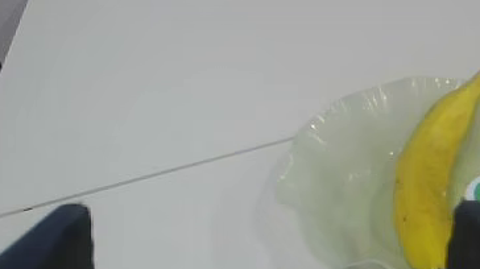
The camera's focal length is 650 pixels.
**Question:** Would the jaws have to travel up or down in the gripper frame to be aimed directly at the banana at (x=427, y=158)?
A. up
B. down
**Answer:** B

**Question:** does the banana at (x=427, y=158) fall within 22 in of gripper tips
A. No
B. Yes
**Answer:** B

